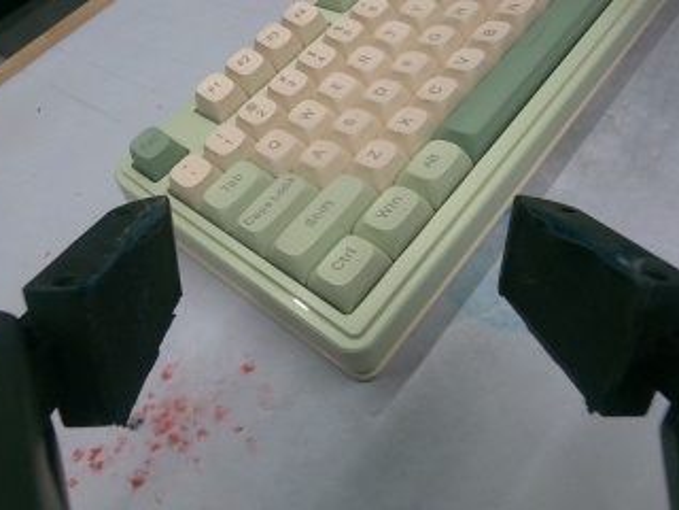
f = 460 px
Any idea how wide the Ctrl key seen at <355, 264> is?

2.1 cm

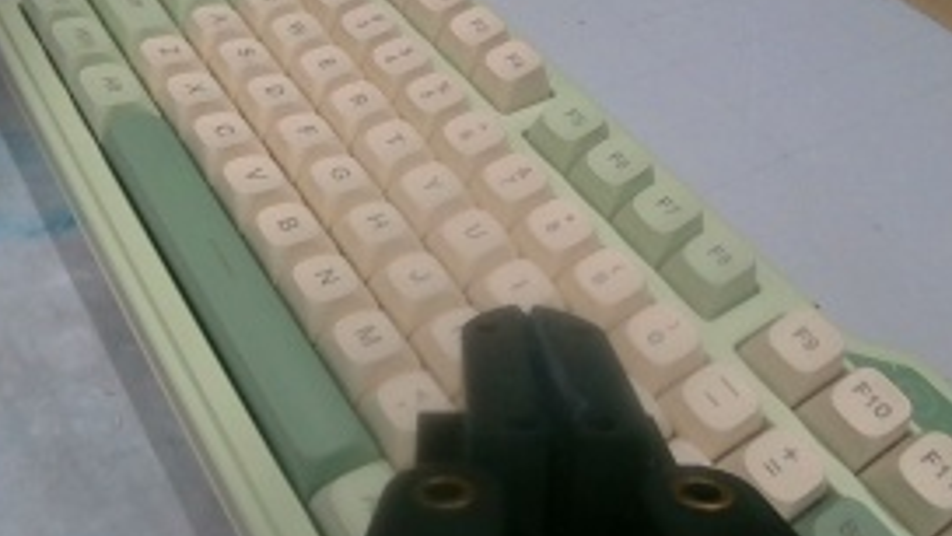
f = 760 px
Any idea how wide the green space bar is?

1.7 cm

